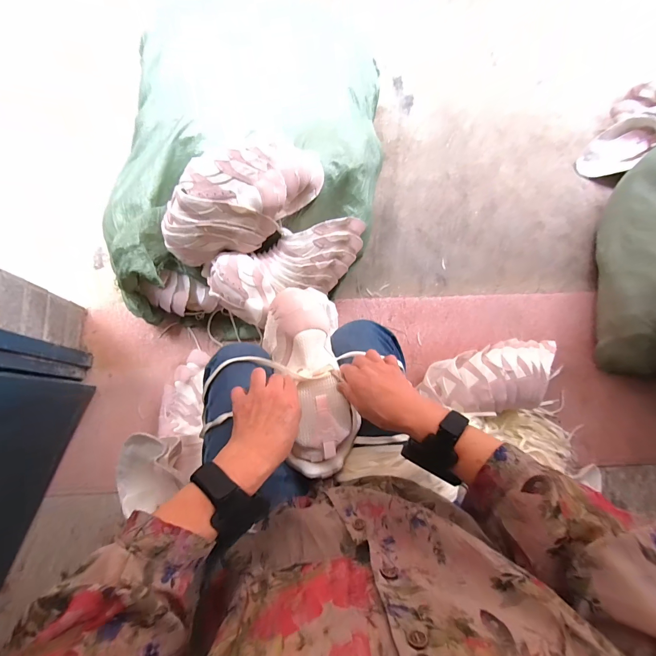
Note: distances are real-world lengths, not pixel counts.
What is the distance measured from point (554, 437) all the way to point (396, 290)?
23.52 inches

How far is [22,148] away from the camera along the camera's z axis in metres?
1.46

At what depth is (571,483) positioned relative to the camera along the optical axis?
0.29 m

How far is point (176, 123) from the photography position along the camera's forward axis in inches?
33.10

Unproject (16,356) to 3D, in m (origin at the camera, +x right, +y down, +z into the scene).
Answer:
(-0.656, 0.060, 0.690)

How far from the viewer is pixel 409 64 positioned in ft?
4.48

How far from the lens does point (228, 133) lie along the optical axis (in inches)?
32.72

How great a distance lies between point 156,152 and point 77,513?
924 mm

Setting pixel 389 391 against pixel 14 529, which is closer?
pixel 389 391

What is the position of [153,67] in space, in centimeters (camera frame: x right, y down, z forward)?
(-47.7, -71.3, 89.6)

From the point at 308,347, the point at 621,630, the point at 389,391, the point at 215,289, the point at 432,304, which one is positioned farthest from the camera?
the point at 432,304

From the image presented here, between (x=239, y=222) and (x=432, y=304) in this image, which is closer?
(x=239, y=222)

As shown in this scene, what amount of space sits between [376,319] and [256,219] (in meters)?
0.45

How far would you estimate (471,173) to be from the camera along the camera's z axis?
118.8 centimetres

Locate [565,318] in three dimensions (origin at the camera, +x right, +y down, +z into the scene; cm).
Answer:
(73.3, -3.0, 101.0)

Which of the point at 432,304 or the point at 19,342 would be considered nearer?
the point at 19,342

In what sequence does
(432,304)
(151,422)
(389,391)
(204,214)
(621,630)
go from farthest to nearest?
(432,304) → (151,422) → (204,214) → (389,391) → (621,630)

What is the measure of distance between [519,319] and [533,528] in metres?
0.87

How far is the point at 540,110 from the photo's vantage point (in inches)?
51.91

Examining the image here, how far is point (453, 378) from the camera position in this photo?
2.621 ft

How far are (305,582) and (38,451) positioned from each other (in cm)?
83.6

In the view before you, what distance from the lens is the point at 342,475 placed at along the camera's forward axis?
45.1 centimetres

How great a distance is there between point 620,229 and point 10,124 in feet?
7.87
